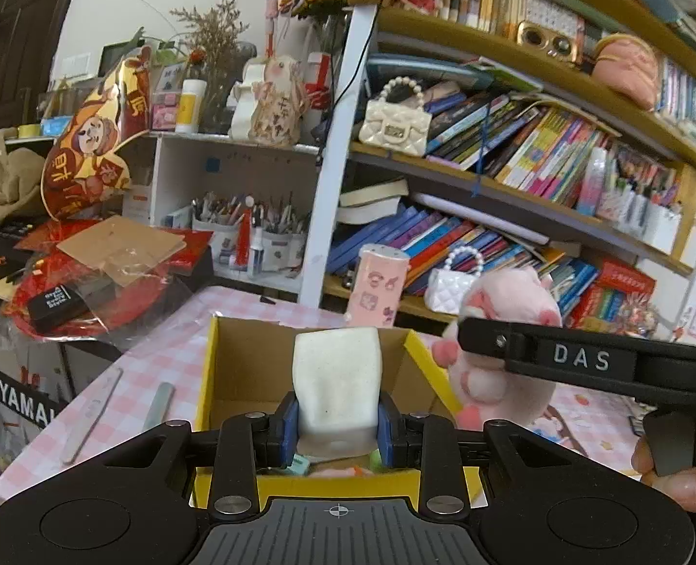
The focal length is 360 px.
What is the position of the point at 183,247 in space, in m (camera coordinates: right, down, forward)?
(-0.330, -0.075, 0.679)

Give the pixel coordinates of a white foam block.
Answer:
(336, 384)

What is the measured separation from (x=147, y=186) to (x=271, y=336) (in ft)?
2.09

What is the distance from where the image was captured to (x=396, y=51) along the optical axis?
70.0cm

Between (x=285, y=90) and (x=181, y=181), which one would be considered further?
(x=181, y=181)

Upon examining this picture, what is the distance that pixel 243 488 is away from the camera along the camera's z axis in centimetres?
6.2

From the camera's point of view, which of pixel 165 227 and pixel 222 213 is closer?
pixel 165 227

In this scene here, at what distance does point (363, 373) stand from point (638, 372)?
0.339 feet

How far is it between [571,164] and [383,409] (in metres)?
0.79

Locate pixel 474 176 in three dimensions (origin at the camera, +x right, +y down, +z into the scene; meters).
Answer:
(0.238, -0.202, 0.635)

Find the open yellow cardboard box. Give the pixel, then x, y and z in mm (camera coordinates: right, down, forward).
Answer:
(226, 364), at (-138, 93, 391)

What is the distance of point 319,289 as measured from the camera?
715 millimetres

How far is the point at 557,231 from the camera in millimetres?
787

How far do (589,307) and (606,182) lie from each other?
0.31m

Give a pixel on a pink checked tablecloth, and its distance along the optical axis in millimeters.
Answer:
[144, 364], 433 millimeters

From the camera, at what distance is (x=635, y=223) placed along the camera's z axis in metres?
0.60

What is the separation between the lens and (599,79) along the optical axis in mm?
542

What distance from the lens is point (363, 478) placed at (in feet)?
0.70

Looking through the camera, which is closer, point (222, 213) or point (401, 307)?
point (401, 307)

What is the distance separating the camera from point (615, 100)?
0.55m

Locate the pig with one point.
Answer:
(499, 374)
